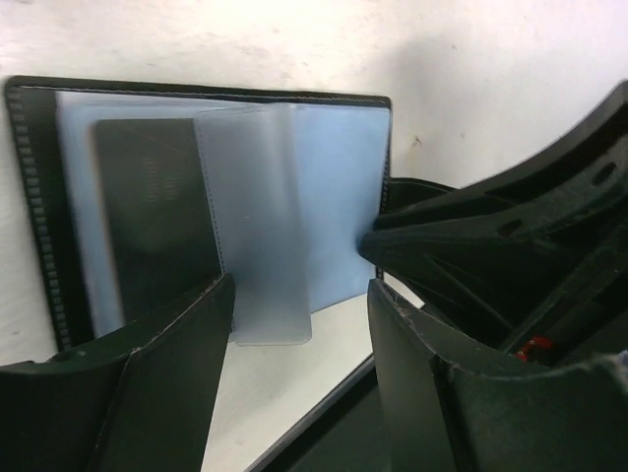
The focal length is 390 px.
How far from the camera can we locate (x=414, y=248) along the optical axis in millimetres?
172

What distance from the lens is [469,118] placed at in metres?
0.250

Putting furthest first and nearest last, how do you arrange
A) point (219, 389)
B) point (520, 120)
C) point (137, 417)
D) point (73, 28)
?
point (520, 120) > point (219, 389) > point (73, 28) > point (137, 417)

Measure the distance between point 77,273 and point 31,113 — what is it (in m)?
0.050

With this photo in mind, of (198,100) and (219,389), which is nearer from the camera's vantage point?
(198,100)

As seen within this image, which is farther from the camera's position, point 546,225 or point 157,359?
point 546,225

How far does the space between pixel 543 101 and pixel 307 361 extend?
27.7 centimetres

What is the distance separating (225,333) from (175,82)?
0.091 meters

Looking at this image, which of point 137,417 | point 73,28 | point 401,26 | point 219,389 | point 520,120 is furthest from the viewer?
point 520,120

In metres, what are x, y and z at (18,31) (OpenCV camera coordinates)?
(-0.083, -0.057, 0.108)

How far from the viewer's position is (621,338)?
0.405 feet

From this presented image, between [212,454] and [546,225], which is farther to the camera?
[212,454]

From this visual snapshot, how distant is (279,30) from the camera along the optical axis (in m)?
0.157

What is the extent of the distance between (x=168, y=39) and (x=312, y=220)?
0.088 m

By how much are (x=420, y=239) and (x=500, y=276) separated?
0.034m

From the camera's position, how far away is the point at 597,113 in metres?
0.138

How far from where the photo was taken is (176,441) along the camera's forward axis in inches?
3.60

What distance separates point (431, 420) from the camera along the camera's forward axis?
0.227 feet

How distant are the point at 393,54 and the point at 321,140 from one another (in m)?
0.070

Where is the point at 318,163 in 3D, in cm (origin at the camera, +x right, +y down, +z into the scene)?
(0.2, -3.2, 16.9)

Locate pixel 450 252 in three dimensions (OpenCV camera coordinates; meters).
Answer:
(0.057, 0.007, 0.161)

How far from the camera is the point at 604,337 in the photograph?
127 millimetres

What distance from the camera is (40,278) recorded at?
0.399ft
